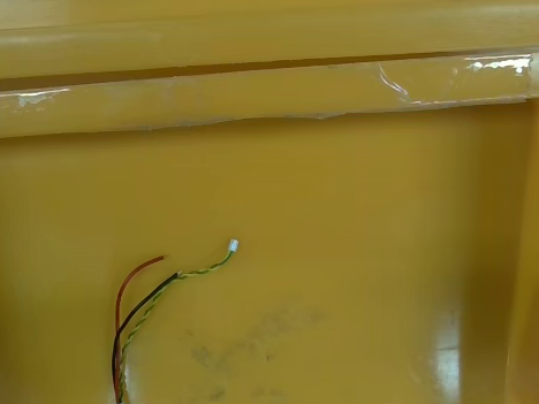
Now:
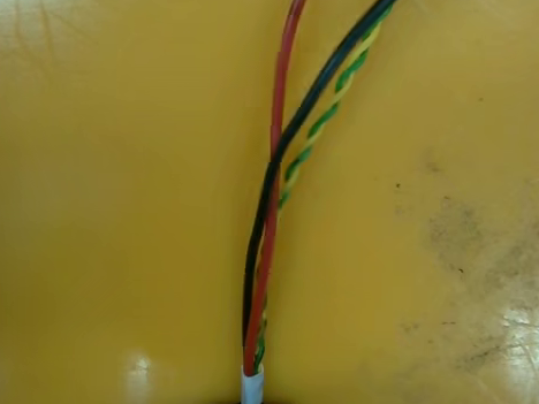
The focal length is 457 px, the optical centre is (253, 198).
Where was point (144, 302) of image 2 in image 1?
[95, 375]
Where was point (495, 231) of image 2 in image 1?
[214, 353]
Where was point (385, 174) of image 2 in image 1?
[174, 335]
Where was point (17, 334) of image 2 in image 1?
[47, 387]
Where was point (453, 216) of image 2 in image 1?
[199, 348]
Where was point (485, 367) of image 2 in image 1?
[220, 398]
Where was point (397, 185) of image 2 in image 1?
[179, 338]
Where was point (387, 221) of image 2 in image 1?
[177, 349]
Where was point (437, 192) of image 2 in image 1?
[192, 340]
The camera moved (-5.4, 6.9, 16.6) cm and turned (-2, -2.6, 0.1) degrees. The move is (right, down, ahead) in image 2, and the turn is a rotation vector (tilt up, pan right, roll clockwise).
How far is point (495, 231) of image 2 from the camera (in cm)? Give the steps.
In image 1: (214, 353)
Lens distortion: small
Corrected for the turn = (214, 353) rotated by (2, 2.6, -0.1) degrees = (235, 335)
Disparity in x = 235 − 495 = -260 px
Pixels from centre = 235 − 253 = -18 px
Depth = (focal length × move right − pixels from centre × move ahead) ÷ disparity = (457 × (-5.4) − (-18) × 16.6) ÷ (-260) = (-2467.8 − (-298.8)) ÷ (-260) = -2169 ÷ (-260) = 8.3 cm
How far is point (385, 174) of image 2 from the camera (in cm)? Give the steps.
In image 1: (174, 335)
Lens distortion: small
Corrected for the turn = (174, 335) rotated by (2, 2.6, -0.1) degrees = (196, 317)
Disparity in x = 196 − 385 = -189 px
Pixels from centre = 196 − 253 = -57 px
Depth = (focal length × move right − pixels from centre × move ahead) ÷ disparity = (457 × (-5.4) − (-57) × 16.6) ÷ (-189) = (-2467.8 − (-946.2)) ÷ (-189) = -1521.6 ÷ (-189) = 8.1 cm
